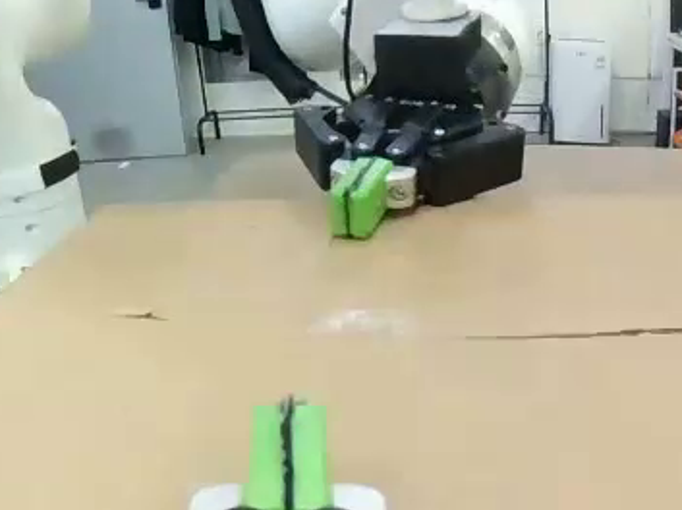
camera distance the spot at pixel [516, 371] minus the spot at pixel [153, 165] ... -366 centimetres
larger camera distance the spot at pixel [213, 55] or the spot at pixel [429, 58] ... the spot at pixel [213, 55]
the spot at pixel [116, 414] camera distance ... 17 centimetres
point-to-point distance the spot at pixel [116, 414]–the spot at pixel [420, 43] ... 26 centimetres
